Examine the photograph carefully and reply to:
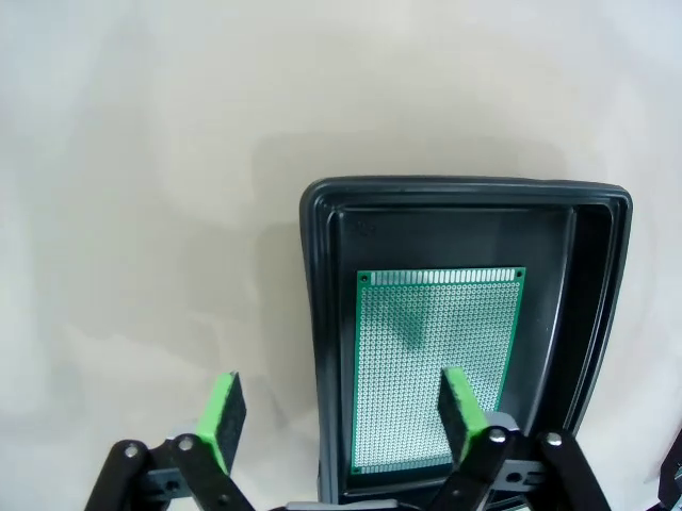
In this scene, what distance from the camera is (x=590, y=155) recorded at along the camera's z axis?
157 millimetres

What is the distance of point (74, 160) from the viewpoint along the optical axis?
0.439 ft

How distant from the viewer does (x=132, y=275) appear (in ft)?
0.497

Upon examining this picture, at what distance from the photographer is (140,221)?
0.145 meters

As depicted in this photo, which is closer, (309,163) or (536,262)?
(309,163)

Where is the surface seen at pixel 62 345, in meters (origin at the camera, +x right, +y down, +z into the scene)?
(-0.143, 0.043, 0.157)

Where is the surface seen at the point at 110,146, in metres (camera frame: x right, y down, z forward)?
(-0.096, -0.048, 0.135)

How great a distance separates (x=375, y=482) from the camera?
198mm

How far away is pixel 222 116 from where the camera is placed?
138mm

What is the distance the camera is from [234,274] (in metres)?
0.157

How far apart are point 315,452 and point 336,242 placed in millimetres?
119

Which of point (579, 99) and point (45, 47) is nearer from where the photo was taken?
point (45, 47)

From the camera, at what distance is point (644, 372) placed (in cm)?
20.7

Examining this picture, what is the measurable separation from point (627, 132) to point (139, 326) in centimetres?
26.3

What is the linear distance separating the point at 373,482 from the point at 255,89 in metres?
0.211

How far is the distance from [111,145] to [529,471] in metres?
0.188
